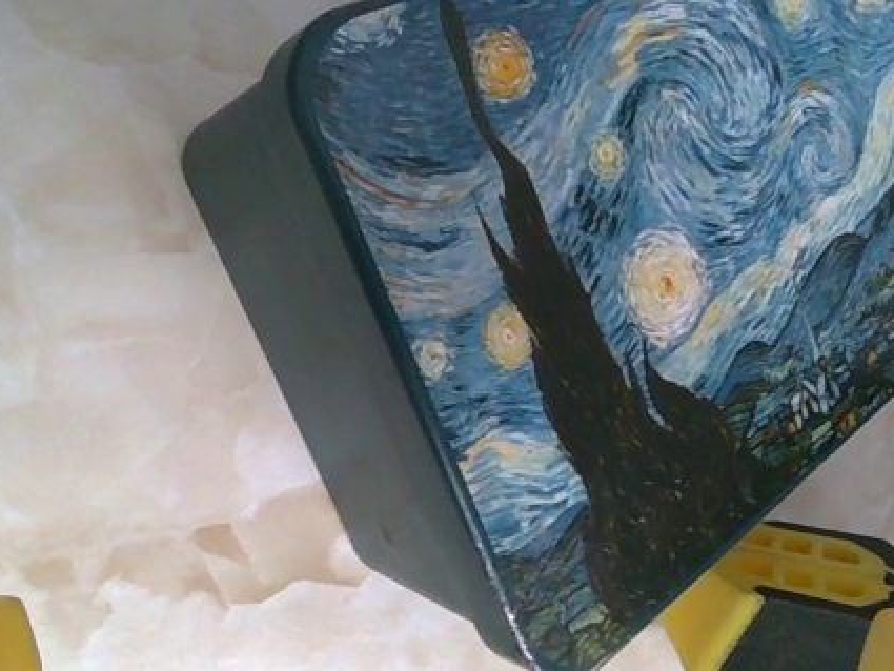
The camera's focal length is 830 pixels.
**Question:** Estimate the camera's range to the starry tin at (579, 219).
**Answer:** 15.4 cm

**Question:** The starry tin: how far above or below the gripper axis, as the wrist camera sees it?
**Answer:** up: 2.5 cm

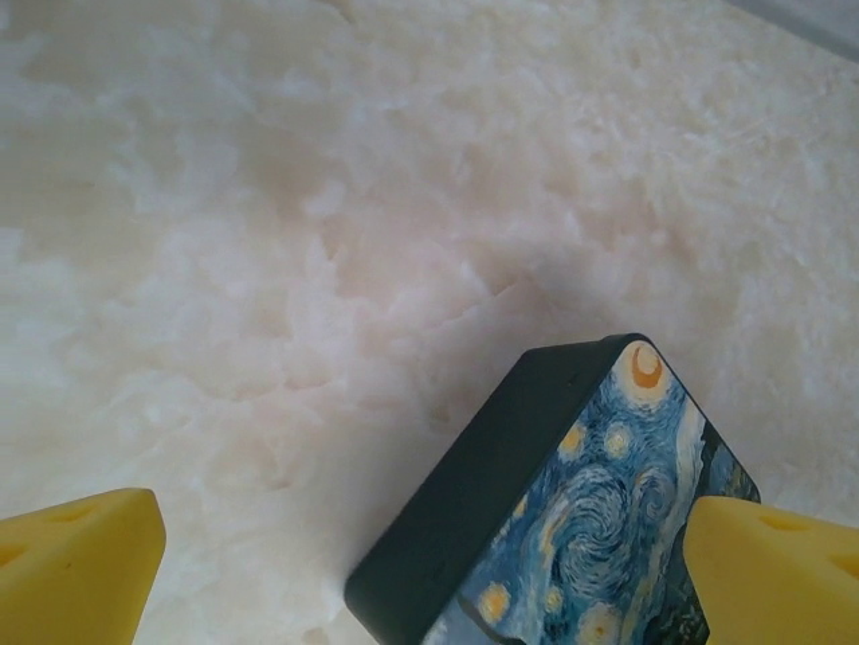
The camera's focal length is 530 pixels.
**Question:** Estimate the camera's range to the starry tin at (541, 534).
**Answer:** 20.4 cm

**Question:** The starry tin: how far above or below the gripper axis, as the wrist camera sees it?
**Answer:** down: 9.0 cm

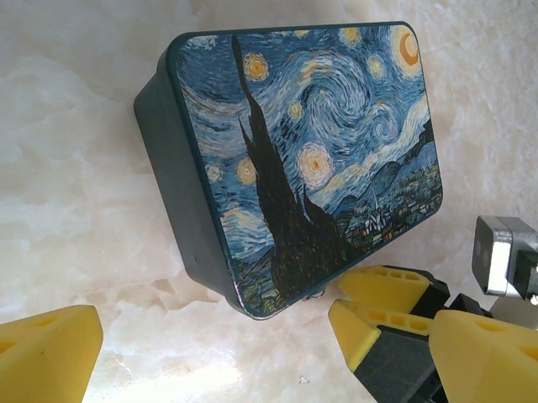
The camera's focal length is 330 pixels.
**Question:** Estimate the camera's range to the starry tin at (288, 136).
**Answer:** 15.8 cm

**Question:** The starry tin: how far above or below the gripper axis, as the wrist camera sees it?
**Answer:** up: 3.2 cm

